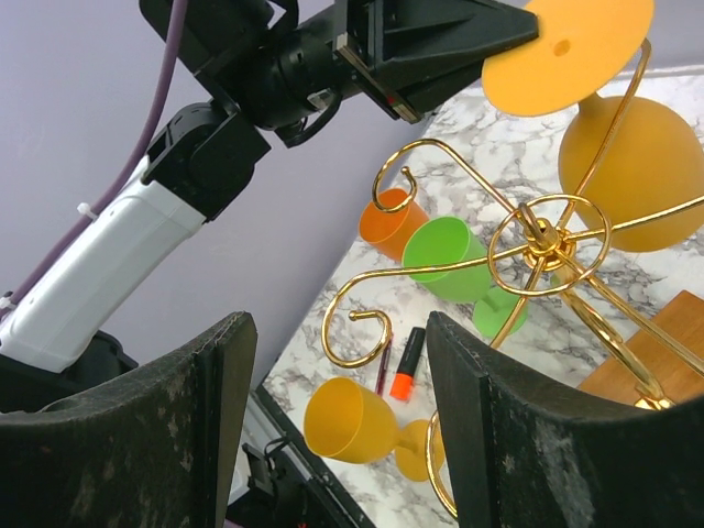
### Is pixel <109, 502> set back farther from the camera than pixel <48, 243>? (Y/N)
N

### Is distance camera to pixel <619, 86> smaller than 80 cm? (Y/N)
Y

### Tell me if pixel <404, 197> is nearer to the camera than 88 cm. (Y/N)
Y

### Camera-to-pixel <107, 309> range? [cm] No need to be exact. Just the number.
34

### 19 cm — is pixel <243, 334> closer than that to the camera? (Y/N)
Y

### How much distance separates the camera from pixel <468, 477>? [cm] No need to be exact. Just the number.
9

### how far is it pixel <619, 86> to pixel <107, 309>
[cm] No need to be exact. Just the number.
71

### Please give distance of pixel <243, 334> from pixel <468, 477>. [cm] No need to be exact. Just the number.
7

